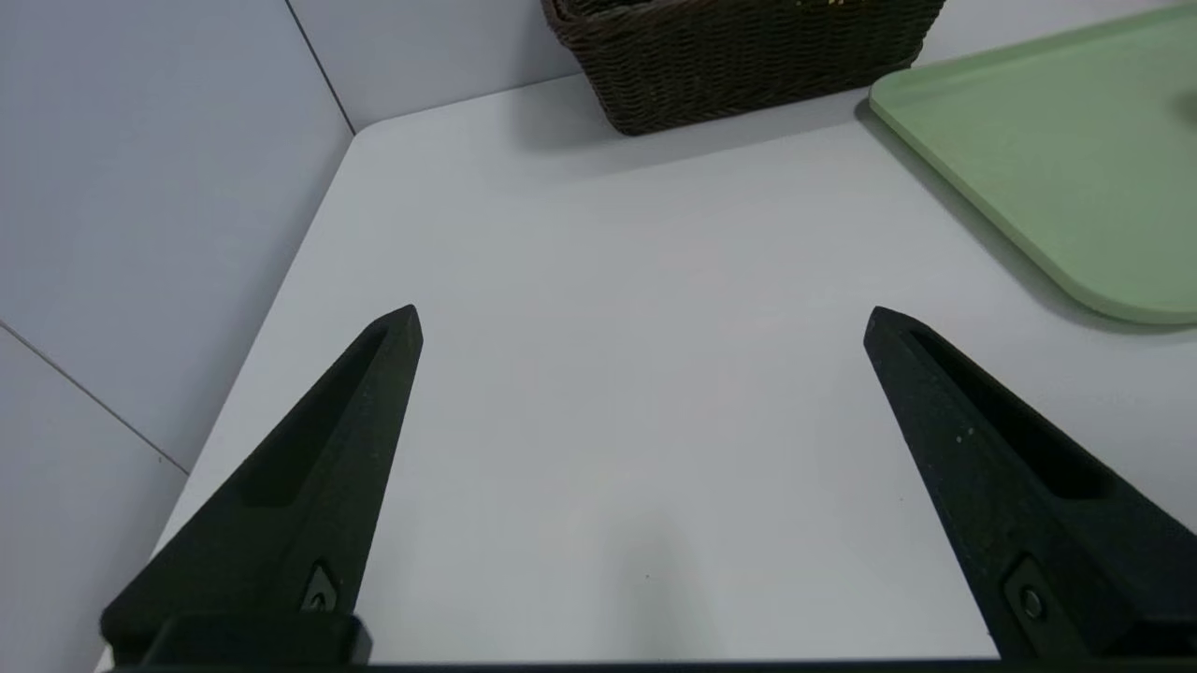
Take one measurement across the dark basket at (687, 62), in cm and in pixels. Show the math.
Real size ≈ 23.9 cm
Opposite edges: (583, 67), (904, 67)
Size in the image = 904 − 583 = 321 px
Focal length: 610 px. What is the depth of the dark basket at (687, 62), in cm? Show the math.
Depth = focal length × real size / size in the image = 610 × 23.9 / 321 = 45.4 cm
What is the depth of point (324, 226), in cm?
47.4
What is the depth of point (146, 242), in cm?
33.2
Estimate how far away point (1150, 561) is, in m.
0.066
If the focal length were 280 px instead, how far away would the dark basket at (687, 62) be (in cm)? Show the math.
Depth = focal length × real size / size in the image = 280 × 23.9 / 321 = 20.8 cm
